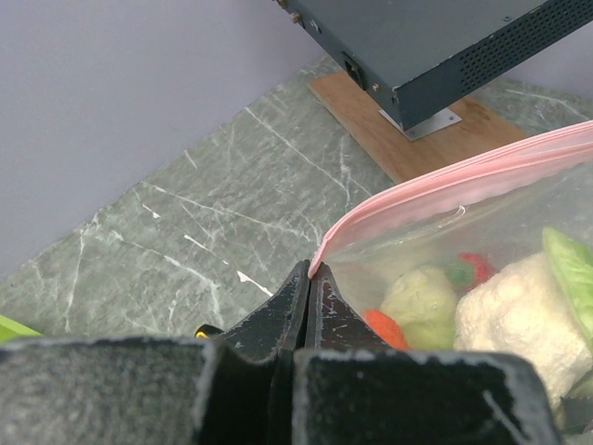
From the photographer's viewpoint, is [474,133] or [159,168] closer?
[474,133]

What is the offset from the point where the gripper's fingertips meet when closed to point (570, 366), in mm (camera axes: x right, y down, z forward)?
(125, 51, 30)

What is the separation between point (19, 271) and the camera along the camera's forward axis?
0.591m

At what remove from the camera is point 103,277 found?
21.87 inches

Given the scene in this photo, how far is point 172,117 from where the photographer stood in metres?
0.682

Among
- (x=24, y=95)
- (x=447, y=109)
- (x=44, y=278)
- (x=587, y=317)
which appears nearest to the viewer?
(x=587, y=317)

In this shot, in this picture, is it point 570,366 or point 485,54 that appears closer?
point 570,366

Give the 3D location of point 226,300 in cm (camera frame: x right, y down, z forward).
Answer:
(-8.4, 9.6, 49.7)

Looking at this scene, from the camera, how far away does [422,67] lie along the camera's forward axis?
0.907 feet

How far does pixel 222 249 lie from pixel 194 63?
0.328 m

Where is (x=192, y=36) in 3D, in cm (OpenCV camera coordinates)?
(-16.4, -29.5, 64.9)

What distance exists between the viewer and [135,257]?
0.571 m

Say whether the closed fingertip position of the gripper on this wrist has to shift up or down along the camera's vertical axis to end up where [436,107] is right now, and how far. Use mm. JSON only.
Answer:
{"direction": "up", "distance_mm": 107}

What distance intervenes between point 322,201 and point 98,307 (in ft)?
1.062

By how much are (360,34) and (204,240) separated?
0.355m

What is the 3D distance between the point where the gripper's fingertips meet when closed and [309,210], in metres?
0.425

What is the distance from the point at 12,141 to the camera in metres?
0.533

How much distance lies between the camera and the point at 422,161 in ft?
1.915

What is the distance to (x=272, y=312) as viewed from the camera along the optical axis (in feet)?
0.313

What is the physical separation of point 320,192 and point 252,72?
31.4cm

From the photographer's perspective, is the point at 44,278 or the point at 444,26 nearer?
the point at 444,26

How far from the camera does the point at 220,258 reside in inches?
21.38

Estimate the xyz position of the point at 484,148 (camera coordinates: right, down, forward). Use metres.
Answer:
(0.283, -0.111, 0.579)

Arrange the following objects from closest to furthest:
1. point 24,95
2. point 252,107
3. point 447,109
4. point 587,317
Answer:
point 587,317 < point 24,95 < point 447,109 < point 252,107

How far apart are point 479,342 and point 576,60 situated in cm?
66.1

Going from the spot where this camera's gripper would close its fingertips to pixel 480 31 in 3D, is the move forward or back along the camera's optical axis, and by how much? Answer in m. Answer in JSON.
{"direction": "forward", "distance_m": 0.125}

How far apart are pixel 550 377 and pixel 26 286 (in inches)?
24.44
